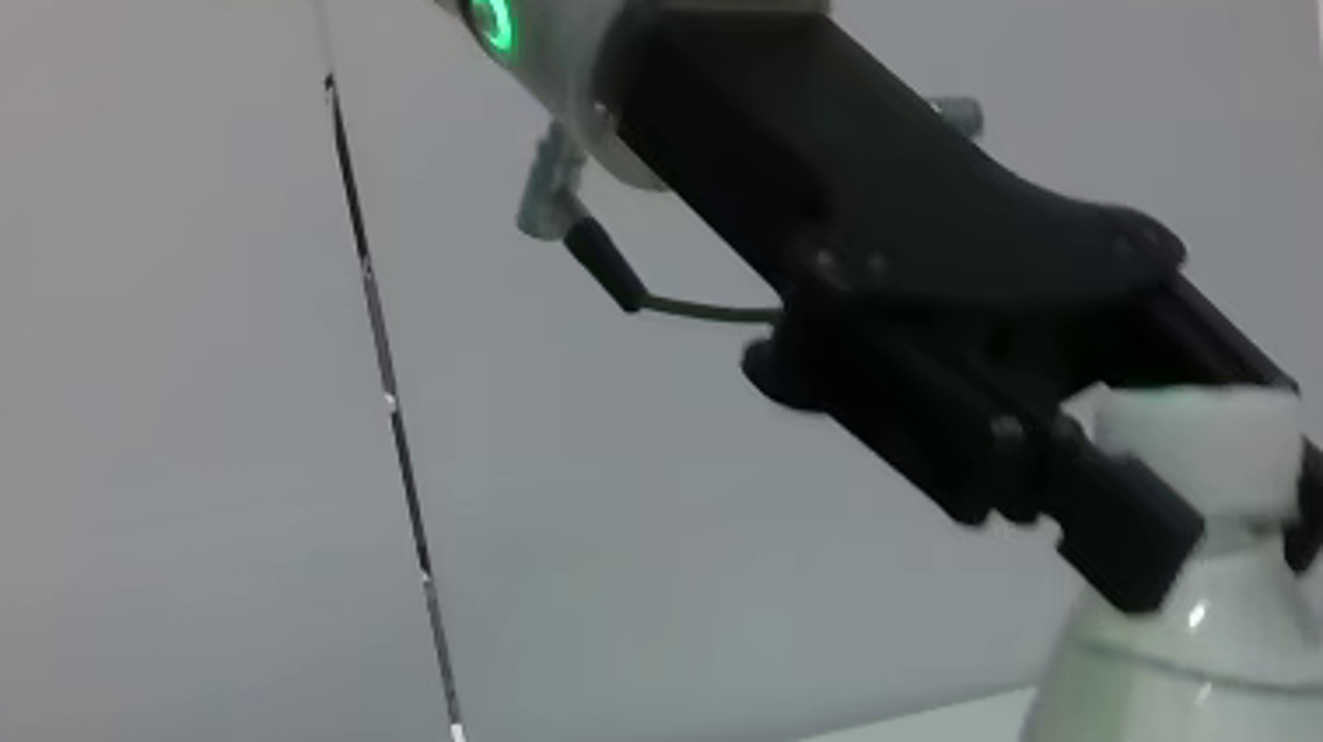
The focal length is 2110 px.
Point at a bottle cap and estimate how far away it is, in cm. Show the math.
Pixel: (1223, 449)
Opposite edges: (1111, 455), (1303, 455)
Apparent span = 1303 − 1111 = 192 px
Actual span ≈ 3.0 cm
Depth = focal length × actual span / apparent span = 2110 × 3.0 / 192 = 33.0 cm
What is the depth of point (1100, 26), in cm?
86.2
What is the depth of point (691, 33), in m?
0.37
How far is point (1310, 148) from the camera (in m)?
0.90
